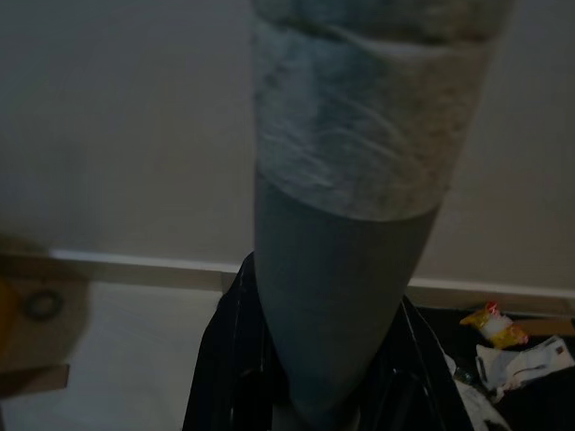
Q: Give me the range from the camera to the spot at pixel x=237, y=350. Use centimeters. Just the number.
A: 6.3
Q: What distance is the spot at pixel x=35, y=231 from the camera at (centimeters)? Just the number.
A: 71.3
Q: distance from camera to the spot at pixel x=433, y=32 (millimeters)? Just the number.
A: 76
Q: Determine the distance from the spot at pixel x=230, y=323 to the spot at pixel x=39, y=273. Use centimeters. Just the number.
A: 88.2
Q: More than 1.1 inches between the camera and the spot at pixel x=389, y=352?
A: Yes.
